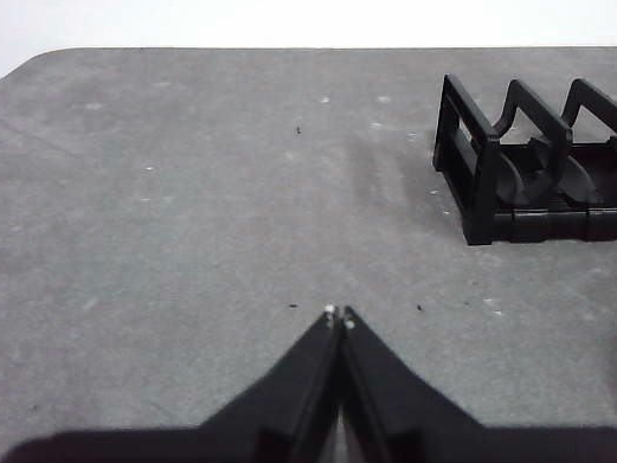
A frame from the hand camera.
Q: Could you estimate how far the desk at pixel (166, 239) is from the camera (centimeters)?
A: 36.8
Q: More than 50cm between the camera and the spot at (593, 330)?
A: no
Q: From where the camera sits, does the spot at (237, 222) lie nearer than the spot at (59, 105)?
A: yes
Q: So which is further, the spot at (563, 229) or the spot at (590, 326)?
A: spot at (563, 229)
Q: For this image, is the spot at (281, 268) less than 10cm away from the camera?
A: no
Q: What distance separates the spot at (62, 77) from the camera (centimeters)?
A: 64.0
